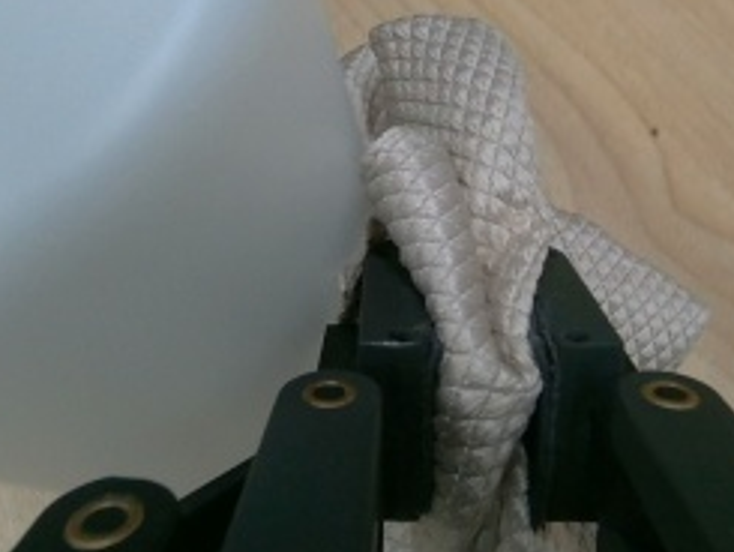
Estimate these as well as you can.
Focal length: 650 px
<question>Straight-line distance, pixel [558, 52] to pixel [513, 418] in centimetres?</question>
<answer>14.6</answer>
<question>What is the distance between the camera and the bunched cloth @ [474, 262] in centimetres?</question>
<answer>8.8</answer>
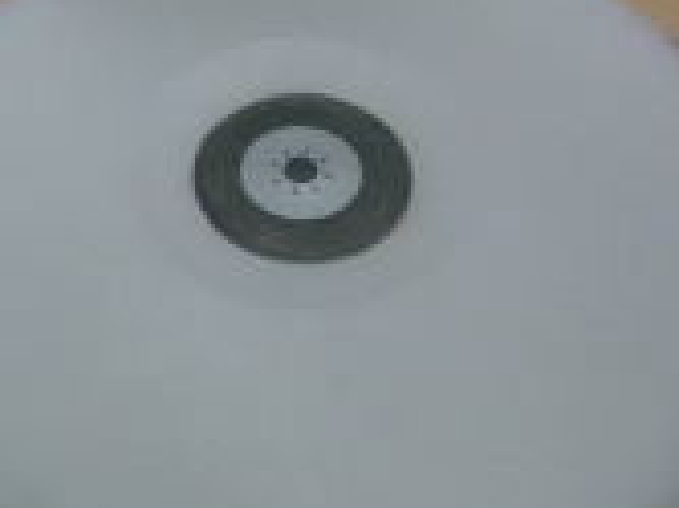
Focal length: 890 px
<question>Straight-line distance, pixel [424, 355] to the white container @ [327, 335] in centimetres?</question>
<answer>0.7</answer>
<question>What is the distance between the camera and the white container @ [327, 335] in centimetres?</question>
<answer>6.2</answer>
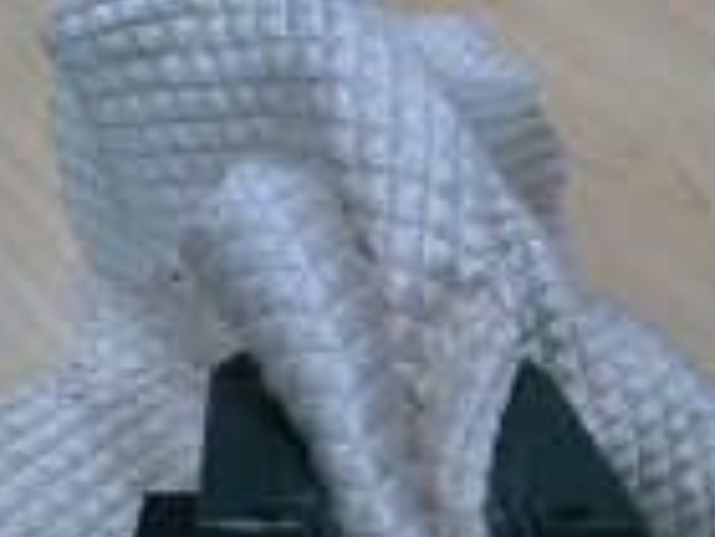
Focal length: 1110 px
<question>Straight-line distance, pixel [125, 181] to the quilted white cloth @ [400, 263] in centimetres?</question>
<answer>4.7</answer>
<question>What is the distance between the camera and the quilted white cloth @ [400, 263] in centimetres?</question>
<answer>9.5</answer>
